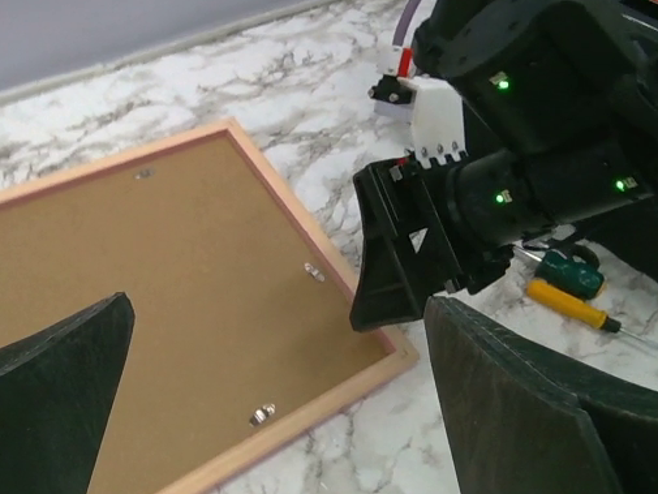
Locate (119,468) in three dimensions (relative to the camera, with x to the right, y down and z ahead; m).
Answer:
(-0.150, 0.158, 0.354)

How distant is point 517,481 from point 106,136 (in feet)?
1.854

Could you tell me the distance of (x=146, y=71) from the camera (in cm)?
62.9

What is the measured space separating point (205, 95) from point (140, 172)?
154 mm

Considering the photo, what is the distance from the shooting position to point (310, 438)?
398 millimetres

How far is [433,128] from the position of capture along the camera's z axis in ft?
1.119

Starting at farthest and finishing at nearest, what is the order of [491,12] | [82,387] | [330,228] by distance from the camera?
[330,228] → [491,12] → [82,387]

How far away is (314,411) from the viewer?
39.6cm

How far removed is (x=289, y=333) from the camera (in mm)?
438

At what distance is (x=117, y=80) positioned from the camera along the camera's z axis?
61.1 cm

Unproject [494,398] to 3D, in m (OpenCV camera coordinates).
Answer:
(0.032, 0.030, 0.102)

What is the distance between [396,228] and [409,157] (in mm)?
49

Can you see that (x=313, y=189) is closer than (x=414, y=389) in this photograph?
No

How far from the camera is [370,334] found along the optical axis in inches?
17.70

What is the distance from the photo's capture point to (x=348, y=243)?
1.696 ft

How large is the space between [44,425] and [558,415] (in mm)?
92

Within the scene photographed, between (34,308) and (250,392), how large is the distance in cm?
19.6

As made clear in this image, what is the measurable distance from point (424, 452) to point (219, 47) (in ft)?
1.833

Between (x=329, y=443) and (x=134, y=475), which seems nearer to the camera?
(x=134, y=475)

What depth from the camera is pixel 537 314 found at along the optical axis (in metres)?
0.502

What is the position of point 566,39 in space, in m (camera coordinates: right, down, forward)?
(0.102, -0.089, 0.223)

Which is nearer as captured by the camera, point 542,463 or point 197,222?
point 542,463

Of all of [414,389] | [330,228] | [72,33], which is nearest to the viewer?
[414,389]
